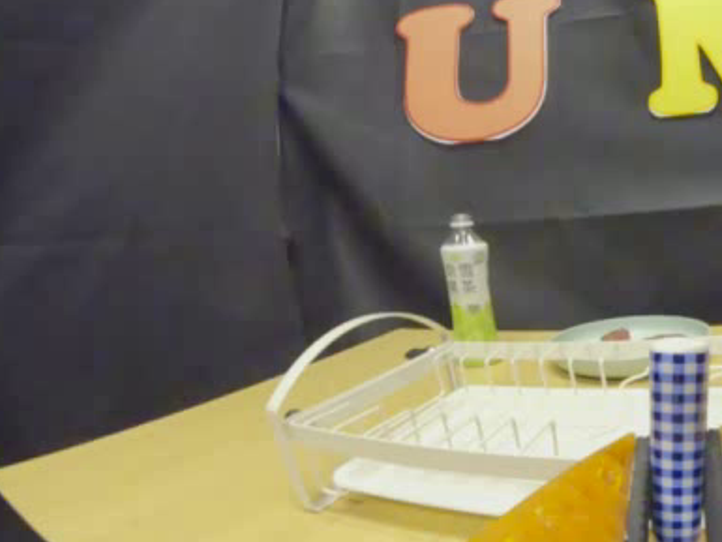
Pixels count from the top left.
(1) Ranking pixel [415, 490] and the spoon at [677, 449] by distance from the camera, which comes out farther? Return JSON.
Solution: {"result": "pixel [415, 490]"}
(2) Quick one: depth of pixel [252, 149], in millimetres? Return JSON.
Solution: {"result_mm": 1154}
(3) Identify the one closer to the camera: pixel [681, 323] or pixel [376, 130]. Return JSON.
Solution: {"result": "pixel [681, 323]"}
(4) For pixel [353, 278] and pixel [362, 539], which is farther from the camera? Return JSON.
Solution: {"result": "pixel [353, 278]"}
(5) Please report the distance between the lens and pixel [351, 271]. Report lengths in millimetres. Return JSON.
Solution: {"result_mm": 1190}
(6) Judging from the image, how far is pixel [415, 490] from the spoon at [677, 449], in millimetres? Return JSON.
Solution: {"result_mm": 326}
